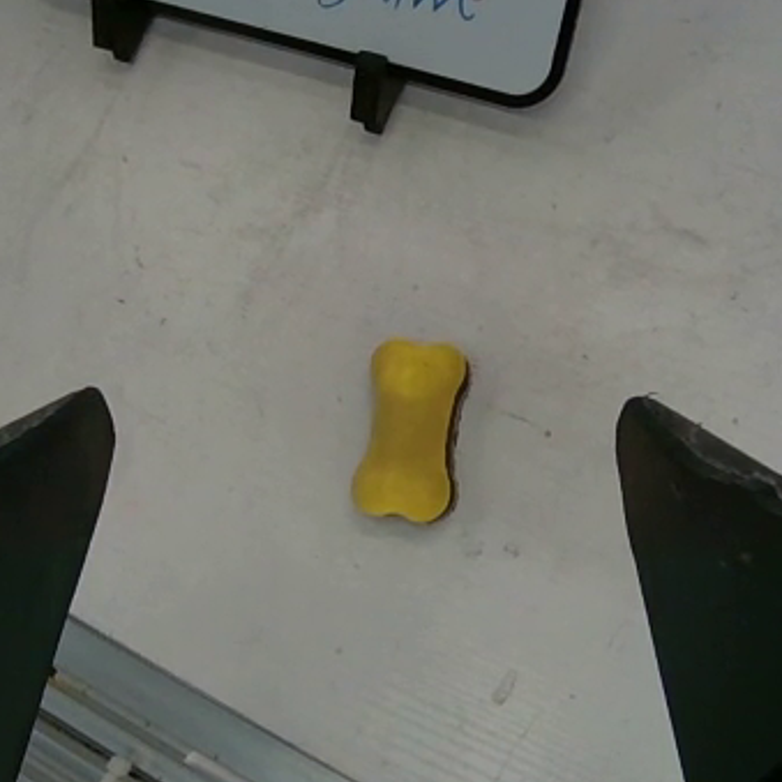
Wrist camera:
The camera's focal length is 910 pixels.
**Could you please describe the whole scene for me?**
A yellow bone-shaped object with a dark underside lies on a scuffed, pale surface between two dark gripper fingers. Above it is part of a black-framed white board with blue writing, held up by black feet. At the lower left, the surface ends and some metallic-looking strips can be seen beyond it.

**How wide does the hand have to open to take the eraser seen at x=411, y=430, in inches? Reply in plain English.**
Close to 1.4 in.

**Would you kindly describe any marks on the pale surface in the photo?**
The pale surface has scattered dark specks, faint smudges and light scuffs.

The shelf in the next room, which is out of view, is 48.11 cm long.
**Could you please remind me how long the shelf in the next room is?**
48.11 cm

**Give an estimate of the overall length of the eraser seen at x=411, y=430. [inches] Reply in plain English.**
Roughly 2.8 in.

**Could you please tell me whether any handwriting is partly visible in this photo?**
Yes, some blue handwriting is partly visible at the top edge.

